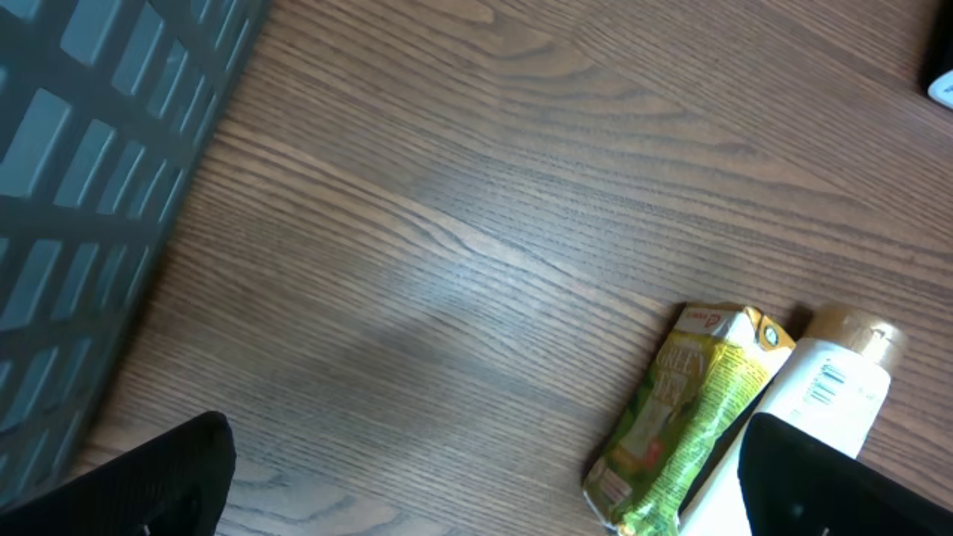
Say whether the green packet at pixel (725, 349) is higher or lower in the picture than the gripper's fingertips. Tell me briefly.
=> In the picture, the green packet at pixel (725, 349) appears higher than the gripper's fingertips.
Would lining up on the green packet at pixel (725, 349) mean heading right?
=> yep
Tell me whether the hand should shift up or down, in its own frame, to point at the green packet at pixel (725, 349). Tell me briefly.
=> You'd move down.
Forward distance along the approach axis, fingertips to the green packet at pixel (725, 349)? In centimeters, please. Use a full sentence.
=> The green packet at pixel (725, 349) lies ahead of the gripper tips, along the gripper axis, by 13 cm.
